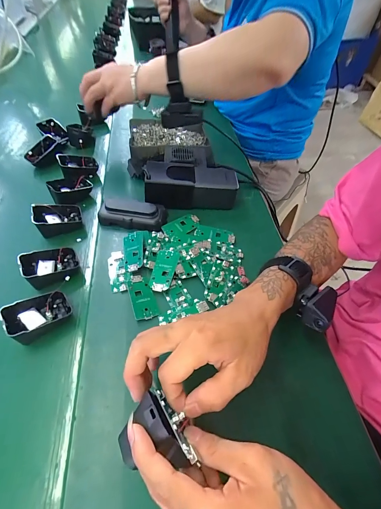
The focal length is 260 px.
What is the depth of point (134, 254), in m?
0.38
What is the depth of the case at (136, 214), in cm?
42.0
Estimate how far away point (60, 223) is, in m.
0.39
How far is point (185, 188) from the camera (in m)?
0.43
